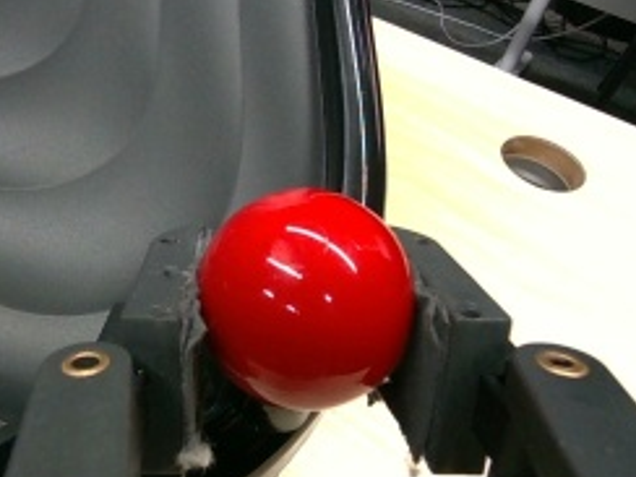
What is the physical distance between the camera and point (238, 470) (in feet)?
0.302

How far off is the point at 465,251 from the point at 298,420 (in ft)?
0.682

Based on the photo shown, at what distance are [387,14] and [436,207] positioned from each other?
1.636 metres

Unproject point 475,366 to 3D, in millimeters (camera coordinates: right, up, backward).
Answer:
(21, -17, -80)

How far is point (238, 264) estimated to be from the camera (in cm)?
8.3

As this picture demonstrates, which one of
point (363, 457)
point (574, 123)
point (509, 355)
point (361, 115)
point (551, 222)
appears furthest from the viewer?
point (574, 123)

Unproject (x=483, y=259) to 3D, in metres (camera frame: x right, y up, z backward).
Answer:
(0.080, -0.010, -0.293)

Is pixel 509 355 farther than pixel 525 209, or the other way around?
pixel 525 209

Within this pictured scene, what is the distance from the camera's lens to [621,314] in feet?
0.942

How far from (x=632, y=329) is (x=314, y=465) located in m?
0.168

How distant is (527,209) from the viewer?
1.066 feet

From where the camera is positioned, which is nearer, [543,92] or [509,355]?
[509,355]

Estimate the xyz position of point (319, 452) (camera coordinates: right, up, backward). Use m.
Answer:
(0.000, -0.079, -0.210)

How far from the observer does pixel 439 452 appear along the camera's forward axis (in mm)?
83

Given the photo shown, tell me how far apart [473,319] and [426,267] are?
17 mm

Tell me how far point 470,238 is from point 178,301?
243mm

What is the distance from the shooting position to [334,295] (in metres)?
0.081

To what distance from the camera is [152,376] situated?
7.4cm

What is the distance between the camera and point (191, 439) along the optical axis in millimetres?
78

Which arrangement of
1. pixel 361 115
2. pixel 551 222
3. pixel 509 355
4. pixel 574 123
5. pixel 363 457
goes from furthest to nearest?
pixel 574 123
pixel 551 222
pixel 363 457
pixel 361 115
pixel 509 355

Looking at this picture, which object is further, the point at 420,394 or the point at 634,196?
the point at 634,196

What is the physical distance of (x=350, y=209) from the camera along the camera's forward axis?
0.090 m

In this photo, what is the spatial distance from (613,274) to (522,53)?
1.431m
